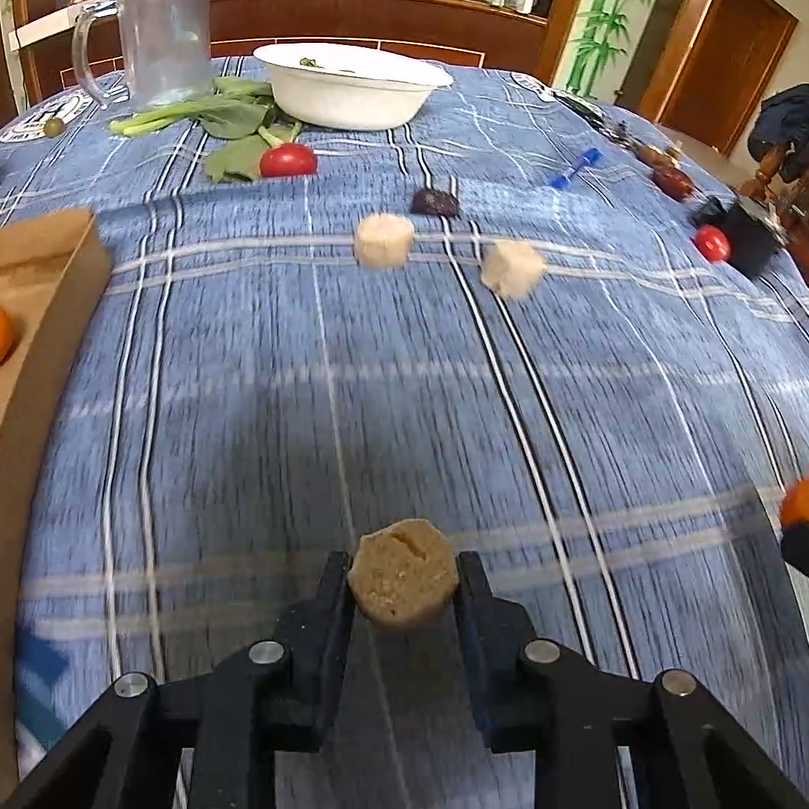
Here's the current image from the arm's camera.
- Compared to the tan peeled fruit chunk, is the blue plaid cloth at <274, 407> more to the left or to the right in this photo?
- Left
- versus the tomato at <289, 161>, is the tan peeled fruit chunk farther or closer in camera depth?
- Closer
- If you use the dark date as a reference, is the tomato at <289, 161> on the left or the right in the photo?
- Left
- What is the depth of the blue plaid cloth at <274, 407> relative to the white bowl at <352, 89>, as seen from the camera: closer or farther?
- Closer
